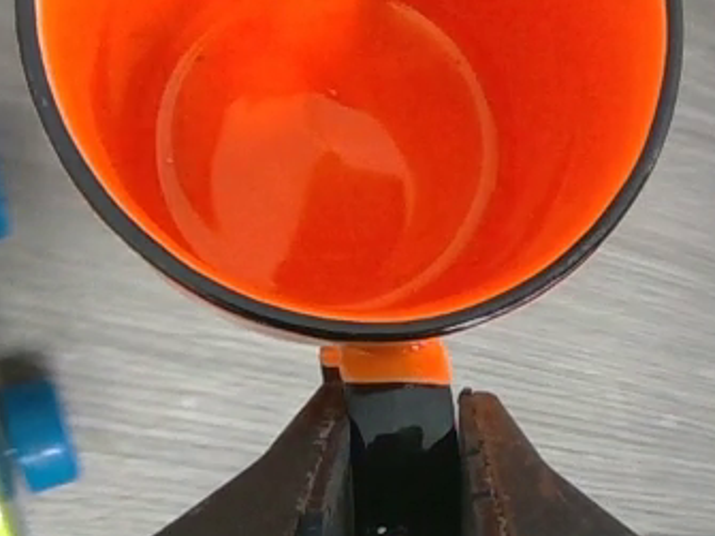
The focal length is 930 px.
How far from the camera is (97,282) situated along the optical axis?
0.241 metres

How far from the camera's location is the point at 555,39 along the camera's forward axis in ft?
0.491

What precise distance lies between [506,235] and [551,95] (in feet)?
0.082

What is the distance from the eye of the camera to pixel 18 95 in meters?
0.223

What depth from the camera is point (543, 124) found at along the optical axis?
155 millimetres

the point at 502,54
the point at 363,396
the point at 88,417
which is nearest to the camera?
the point at 363,396

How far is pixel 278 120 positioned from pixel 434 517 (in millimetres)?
77

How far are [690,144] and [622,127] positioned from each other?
7.00 inches

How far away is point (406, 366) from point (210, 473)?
0.151m

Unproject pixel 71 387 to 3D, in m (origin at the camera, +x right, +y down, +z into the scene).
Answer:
(-0.074, 0.031, 0.245)

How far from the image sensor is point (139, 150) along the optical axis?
15.3cm

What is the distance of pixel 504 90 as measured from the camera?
164 mm

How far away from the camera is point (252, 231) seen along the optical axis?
0.543 feet

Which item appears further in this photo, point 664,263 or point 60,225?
point 664,263

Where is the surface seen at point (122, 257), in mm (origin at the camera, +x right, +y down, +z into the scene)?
(-60, -3, 241)

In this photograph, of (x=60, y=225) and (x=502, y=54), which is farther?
(x=60, y=225)

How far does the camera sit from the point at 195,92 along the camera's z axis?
0.537 ft

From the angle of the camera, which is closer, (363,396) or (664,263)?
(363,396)

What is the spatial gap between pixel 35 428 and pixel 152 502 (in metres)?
0.052

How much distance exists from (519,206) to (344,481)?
0.061 metres

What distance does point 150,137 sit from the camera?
0.160m

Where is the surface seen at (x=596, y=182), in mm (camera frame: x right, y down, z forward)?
(35, -12, 133)

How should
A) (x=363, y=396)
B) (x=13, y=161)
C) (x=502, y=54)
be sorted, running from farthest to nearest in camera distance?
1. (x=13, y=161)
2. (x=502, y=54)
3. (x=363, y=396)
